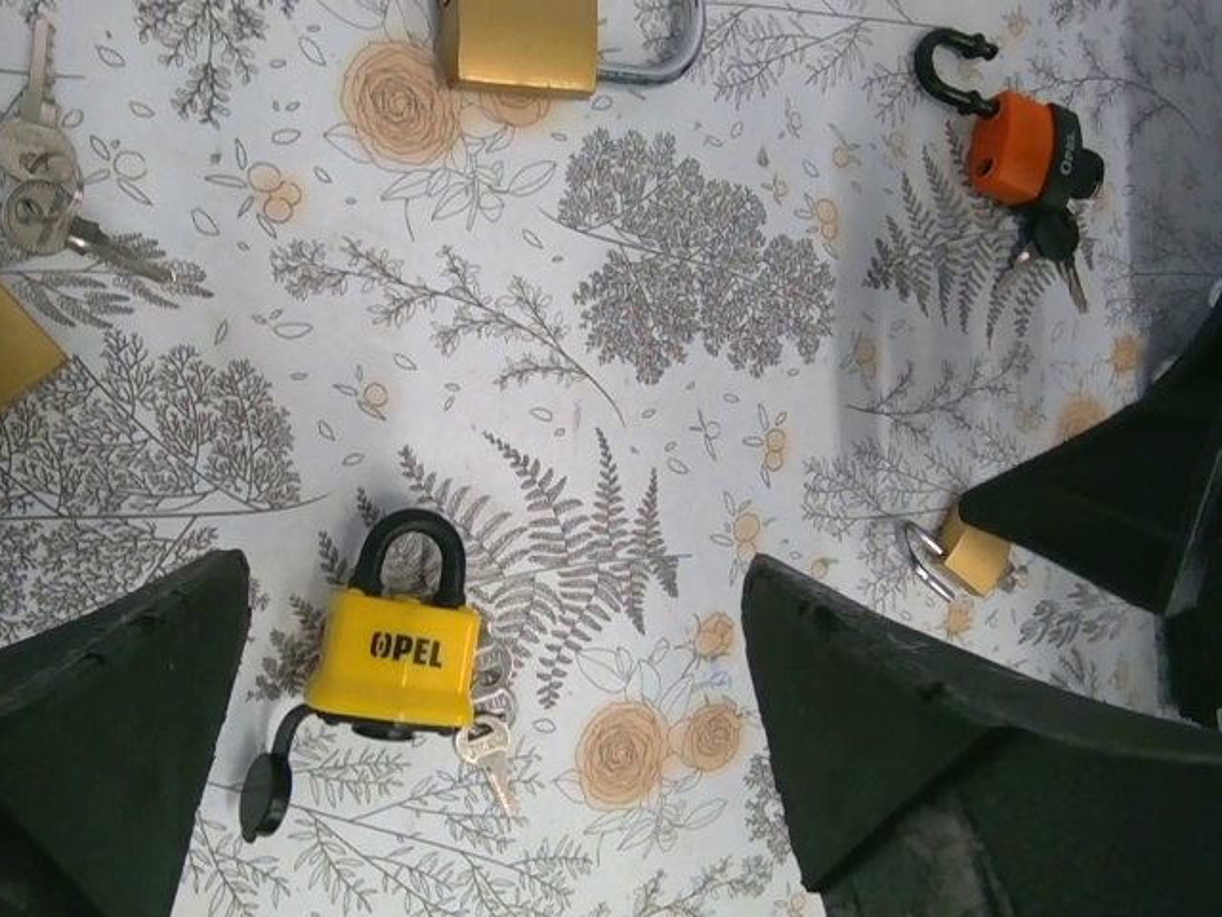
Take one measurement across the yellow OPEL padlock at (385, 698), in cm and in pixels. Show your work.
Physical size ≈ 4.4 cm
Edges: (320, 666), (453, 732)
Size in the image = sqrt((453 - 320)^2 + (732 - 666)^2) = 148 px
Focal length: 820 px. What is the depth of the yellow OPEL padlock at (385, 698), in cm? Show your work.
Depth = focal length * physical size / size in the image = 820 * 4.4 / 148 = 24.4 cm
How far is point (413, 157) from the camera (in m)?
0.262
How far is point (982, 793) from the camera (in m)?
0.074
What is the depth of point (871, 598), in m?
0.352
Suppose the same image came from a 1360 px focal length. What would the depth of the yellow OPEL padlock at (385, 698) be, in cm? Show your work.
Depth = focal length * physical size / size in the image = 1360 * 4.4 / 148 = 40.4 cm
